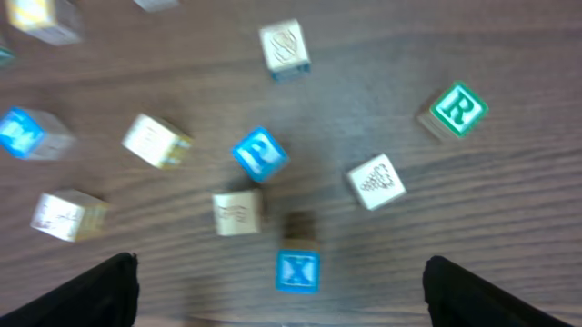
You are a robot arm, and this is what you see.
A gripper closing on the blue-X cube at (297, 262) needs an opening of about 3.0 centimeters.
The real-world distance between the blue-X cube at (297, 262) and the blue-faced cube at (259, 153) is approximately 8.2 centimeters.
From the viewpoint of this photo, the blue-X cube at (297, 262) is 21.0 centimeters away.
